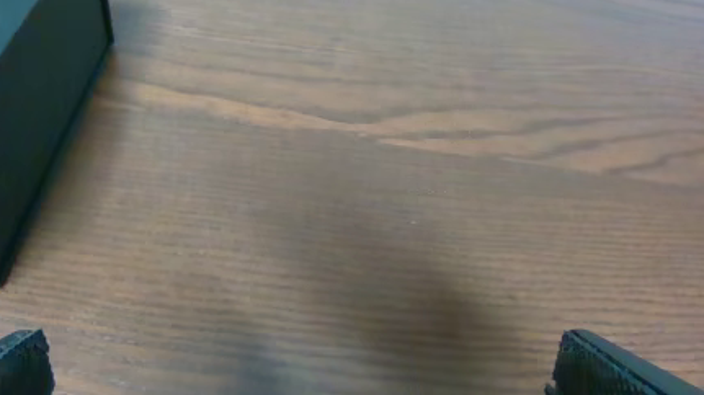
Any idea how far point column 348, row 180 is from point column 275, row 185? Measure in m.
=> About 0.041 m.
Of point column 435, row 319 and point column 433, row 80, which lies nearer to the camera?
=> Point column 435, row 319.
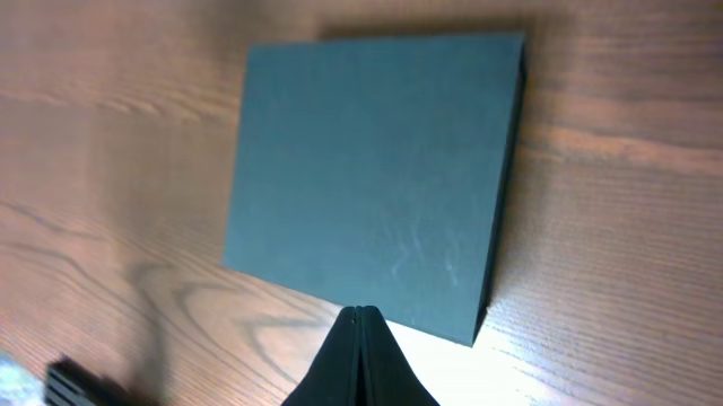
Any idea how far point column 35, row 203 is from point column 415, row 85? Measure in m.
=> About 0.654 m.
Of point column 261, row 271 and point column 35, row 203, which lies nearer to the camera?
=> Point column 261, row 271.
